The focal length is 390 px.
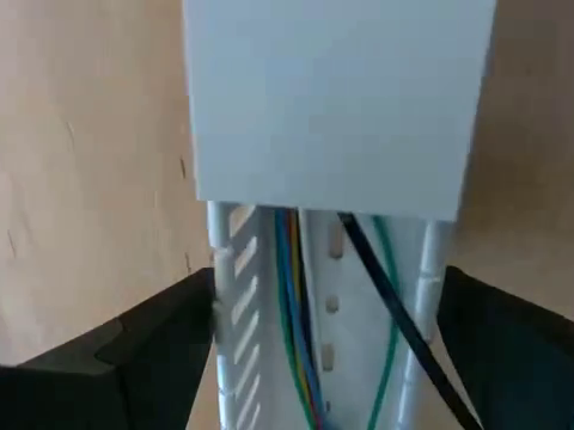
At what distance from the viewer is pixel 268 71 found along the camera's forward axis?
68 mm

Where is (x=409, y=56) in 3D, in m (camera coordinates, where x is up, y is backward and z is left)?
(0.026, -0.064, -0.020)

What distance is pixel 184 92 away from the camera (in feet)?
0.403

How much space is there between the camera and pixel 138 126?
13.1 centimetres

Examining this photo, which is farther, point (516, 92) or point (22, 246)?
point (22, 246)

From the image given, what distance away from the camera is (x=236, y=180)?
0.254ft

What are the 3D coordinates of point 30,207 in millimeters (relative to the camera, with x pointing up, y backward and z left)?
(3, -154, 102)

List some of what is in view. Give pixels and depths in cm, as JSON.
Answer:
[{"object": "flat white cover strip", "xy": [339, 97], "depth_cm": 6.8}]

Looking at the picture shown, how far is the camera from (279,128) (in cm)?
7.2

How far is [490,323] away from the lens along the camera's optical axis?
0.080 metres

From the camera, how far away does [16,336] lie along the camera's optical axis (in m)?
0.185

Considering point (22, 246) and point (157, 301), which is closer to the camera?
point (157, 301)

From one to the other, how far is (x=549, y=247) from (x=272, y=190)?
0.302ft

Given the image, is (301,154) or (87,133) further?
(87,133)

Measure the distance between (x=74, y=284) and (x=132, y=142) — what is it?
0.073 metres

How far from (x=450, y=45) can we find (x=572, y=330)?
0.054 metres

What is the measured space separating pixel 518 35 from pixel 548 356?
0.079 metres

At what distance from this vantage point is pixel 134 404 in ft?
0.203
